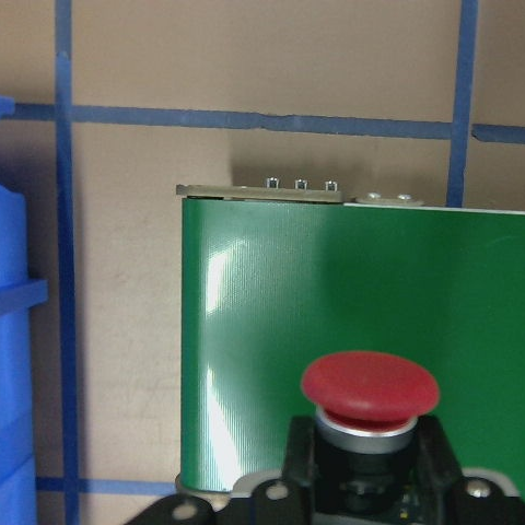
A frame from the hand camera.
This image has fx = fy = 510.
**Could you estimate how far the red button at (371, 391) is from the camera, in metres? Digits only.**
0.146

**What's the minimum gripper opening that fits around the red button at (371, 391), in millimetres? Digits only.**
41

